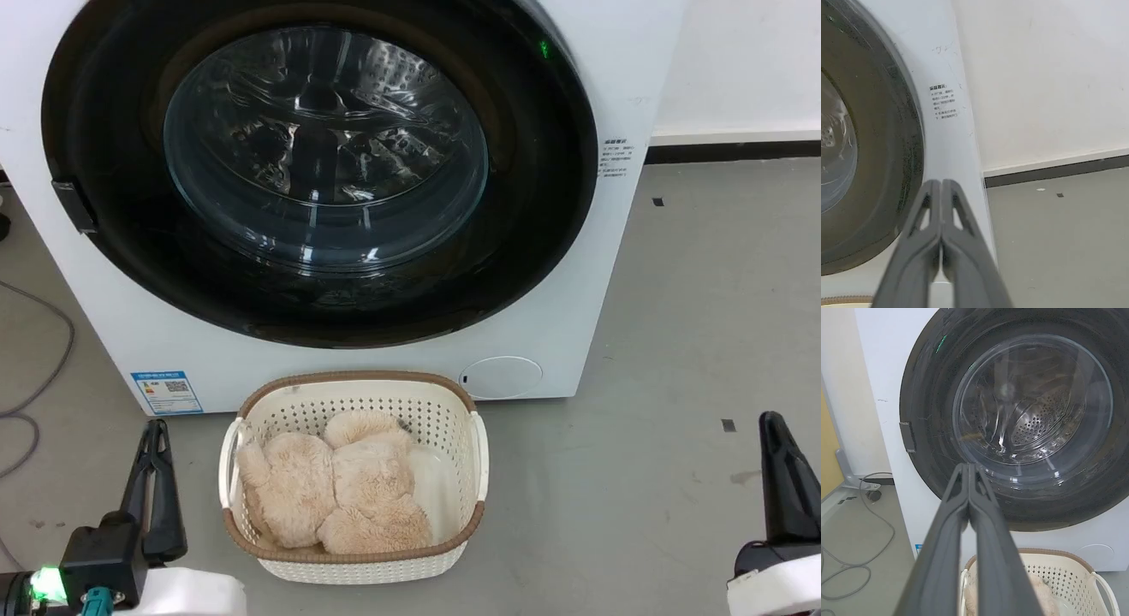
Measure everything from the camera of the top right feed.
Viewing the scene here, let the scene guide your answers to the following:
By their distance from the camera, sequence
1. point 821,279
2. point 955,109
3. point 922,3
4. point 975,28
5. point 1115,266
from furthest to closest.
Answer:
1. point 975,28
2. point 1115,266
3. point 821,279
4. point 955,109
5. point 922,3

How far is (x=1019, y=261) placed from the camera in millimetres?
768

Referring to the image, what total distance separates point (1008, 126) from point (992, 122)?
5.2 cm

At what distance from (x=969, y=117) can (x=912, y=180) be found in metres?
0.116

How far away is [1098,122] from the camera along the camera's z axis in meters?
0.990

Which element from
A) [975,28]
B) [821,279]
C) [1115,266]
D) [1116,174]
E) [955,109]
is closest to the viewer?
[955,109]

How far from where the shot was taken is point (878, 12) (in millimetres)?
368

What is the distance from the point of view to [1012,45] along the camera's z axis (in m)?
0.882

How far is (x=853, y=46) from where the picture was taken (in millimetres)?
345

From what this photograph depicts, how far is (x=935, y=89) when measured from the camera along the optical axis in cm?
40.7

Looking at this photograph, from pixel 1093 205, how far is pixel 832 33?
2.640ft

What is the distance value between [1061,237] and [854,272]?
521 millimetres

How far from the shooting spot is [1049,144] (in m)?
1.012

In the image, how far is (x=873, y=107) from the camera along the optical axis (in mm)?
383

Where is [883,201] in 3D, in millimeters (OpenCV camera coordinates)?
(-133, 69, 440)

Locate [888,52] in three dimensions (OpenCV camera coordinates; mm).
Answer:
(-99, -116, 352)

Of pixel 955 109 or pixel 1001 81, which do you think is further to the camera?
pixel 1001 81

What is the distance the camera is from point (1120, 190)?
956mm

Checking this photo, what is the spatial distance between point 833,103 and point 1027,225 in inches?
24.50

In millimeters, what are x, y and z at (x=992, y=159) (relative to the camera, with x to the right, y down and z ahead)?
(52, 19, 1025)

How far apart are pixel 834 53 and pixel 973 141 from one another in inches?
8.23
